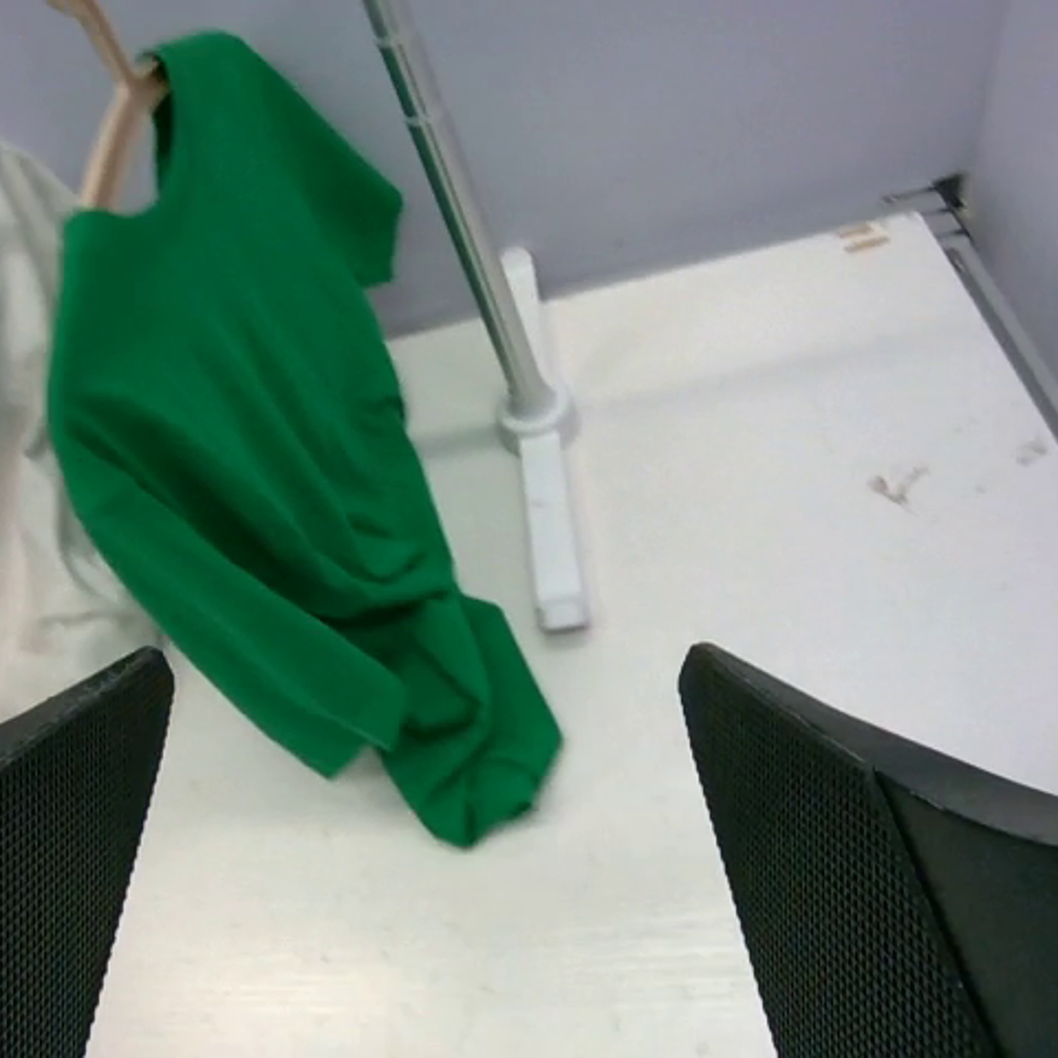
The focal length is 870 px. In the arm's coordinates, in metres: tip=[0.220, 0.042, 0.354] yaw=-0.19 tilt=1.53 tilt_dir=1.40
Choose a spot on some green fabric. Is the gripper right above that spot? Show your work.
Green fabric: pixel (247, 483)
Spot straight below the gripper: (655, 1001)
Gap right in the picture ≈ -0.137 m
Gap up in the picture ≈ 0.194 m
Picture right, in the arm's axes = (cos(yaw), sin(yaw)) = (cos(-0.19), sin(-0.19)) = (0.982, -0.189)
Picture up, in the arm's axes = (-sin(yaw), cos(yaw)) = (0.189, 0.982)
Move = gap right * picture right + gap up * picture up = -0.137 * (0.982, -0.189) + 0.194 * (0.189, 0.982) = (-0.098, 0.216) m
New position = tip + move = (0.220, 0.042) + (-0.098, 0.216) = (0.122, 0.258) m
Length of the move = sqrt((-0.098)^2 + 0.216^2) = 0.237 m
Lined up (within 0.02 m)? 0.237 >= 0.02, so no
